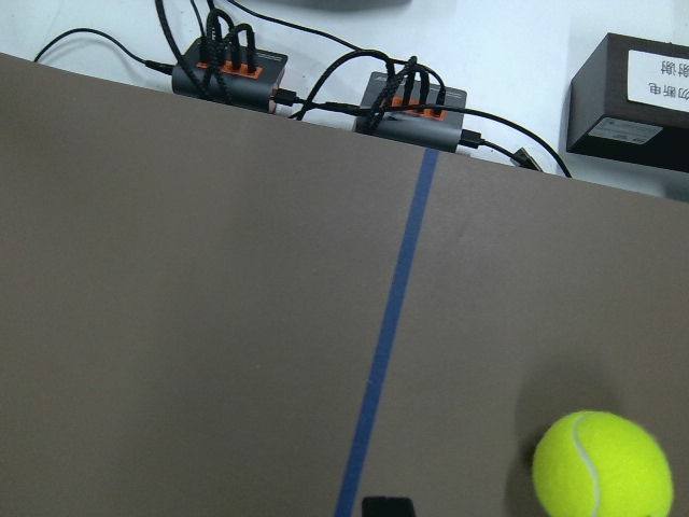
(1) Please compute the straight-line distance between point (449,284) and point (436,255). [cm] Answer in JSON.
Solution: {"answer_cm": 2.2}
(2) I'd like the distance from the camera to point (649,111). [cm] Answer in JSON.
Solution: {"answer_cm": 40.8}
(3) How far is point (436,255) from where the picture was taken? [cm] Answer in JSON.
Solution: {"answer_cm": 33.8}
